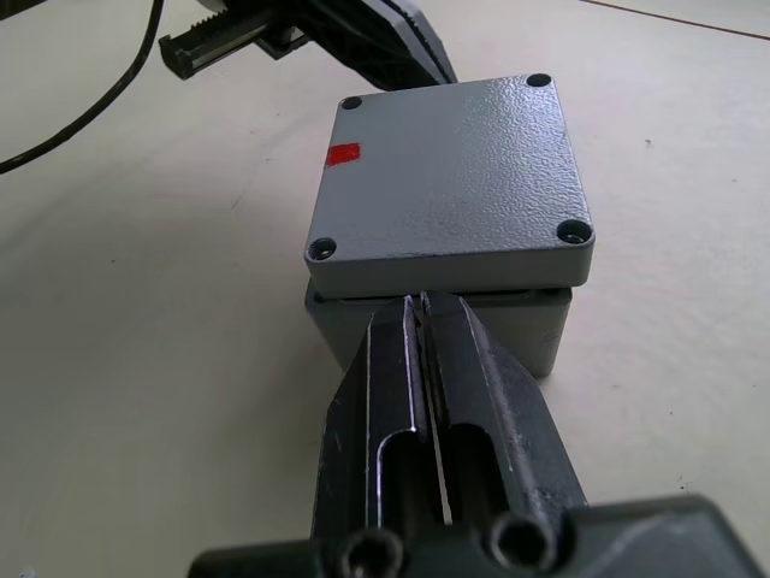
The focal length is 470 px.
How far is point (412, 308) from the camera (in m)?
0.100
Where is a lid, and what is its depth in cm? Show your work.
Pixel: (451, 181)
Opposite edges: (319, 192), (579, 179)
Apparent size = sqrt((579 - 319)^2 + (192 - 179)^2) = 260 px
True size ≈ 6.6 cm
Distance = focal length * true size / apparent size = 470 * 6.6 / 260 = 11.9 cm
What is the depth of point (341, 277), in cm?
11.7
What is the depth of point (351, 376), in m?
0.076
